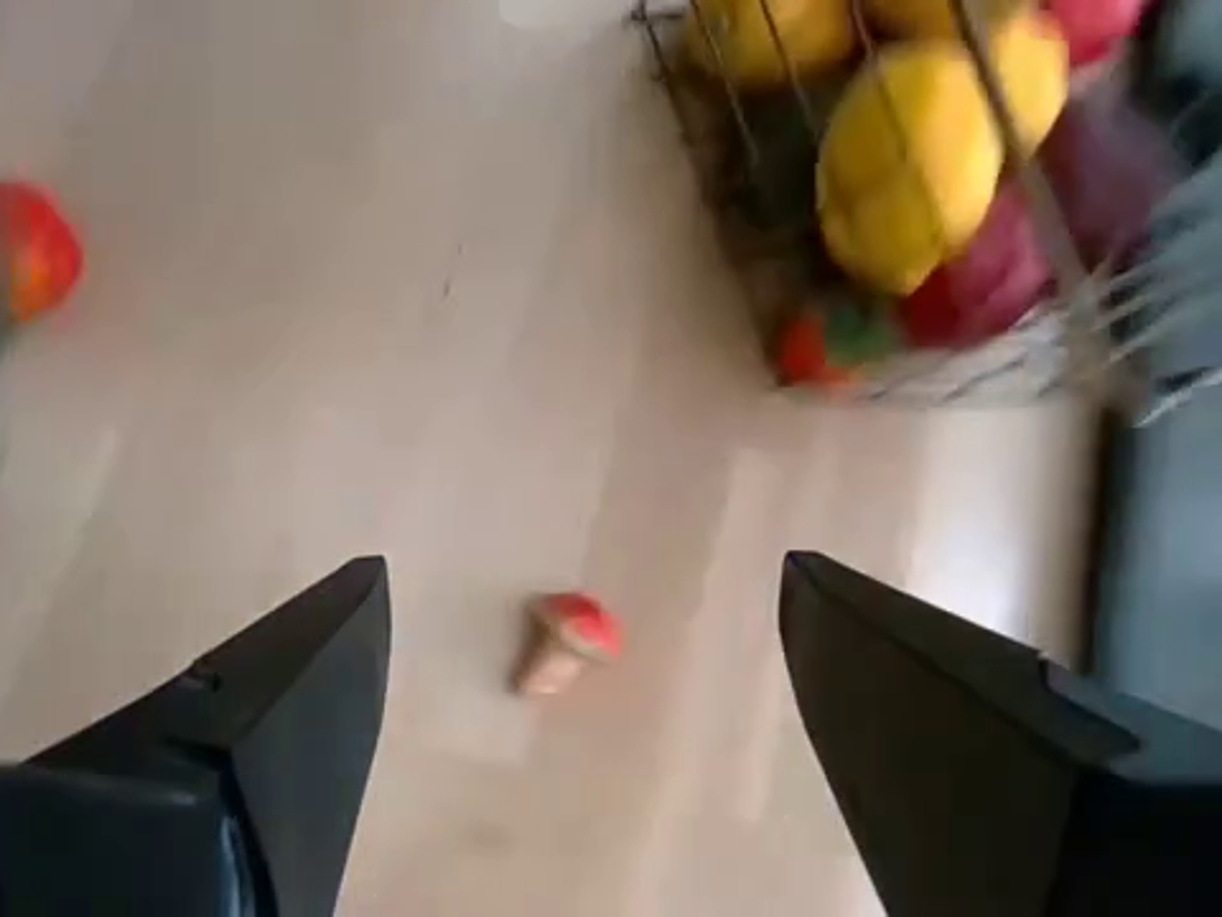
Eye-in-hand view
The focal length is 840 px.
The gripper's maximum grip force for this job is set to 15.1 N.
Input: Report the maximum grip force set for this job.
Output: The maximum grip force is set to 15.1 N.
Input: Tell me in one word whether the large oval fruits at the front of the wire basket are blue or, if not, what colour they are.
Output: Yellow
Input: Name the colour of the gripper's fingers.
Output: Black or dark grey
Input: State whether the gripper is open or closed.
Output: The gripper is open.
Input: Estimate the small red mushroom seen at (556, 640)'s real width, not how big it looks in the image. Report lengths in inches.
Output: 1.2 inches
